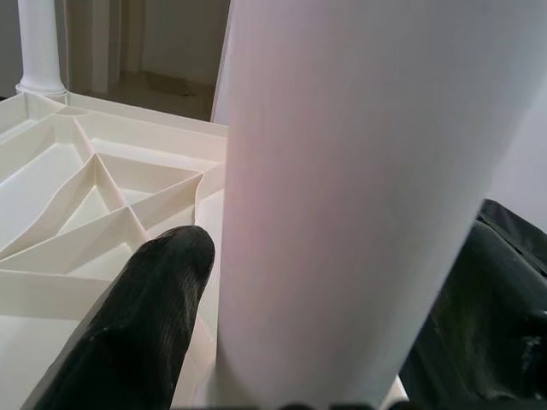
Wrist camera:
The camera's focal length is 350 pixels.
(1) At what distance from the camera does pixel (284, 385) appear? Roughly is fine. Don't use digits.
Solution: Six centimetres
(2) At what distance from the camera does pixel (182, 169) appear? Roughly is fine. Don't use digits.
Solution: Thirty centimetres
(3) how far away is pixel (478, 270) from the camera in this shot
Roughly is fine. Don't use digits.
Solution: Seven centimetres
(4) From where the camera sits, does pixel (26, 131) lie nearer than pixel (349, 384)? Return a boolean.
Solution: False
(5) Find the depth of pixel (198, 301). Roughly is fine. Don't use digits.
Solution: Eight centimetres
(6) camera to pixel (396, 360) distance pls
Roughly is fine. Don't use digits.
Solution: Seven centimetres
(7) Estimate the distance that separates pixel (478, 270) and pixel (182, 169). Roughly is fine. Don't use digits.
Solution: Twenty-seven centimetres
